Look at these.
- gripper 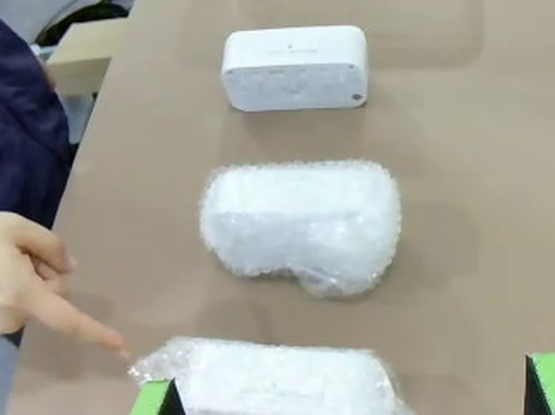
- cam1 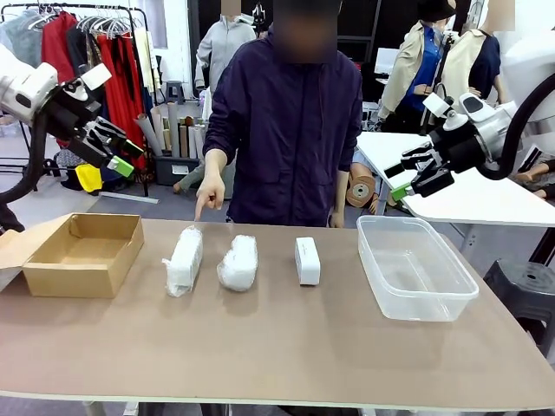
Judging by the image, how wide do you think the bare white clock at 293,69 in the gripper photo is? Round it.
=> Around 3 in across.
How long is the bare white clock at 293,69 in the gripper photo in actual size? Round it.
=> It's 5 in long.
